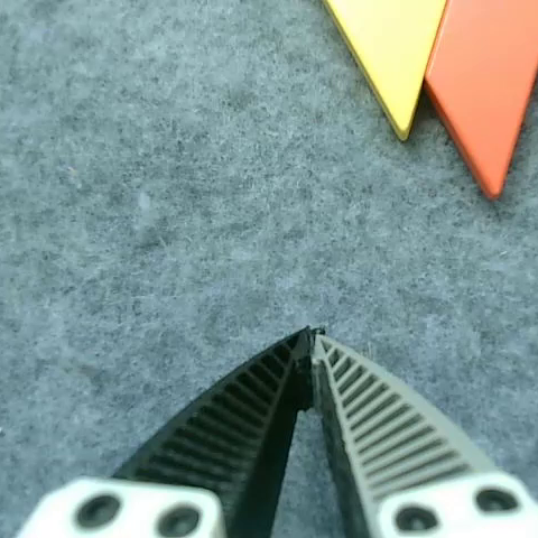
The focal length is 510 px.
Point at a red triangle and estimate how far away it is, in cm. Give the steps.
Location: (489, 45)
Endpoints: (427, 70), (528, 100)
Span in pixels = √((528 − 427)² + (100 − 70)²) = 105 px
Physical span ≈ 2.5 cm
Distance = focal length × physical span ÷ span in pixels = 510 × 2.5 ÷ 105 = 12.1 cm
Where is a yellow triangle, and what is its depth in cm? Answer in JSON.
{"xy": [389, 34], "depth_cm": 12.5}
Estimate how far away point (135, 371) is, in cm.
14.0
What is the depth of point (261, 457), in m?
0.09
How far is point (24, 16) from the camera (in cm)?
15.2
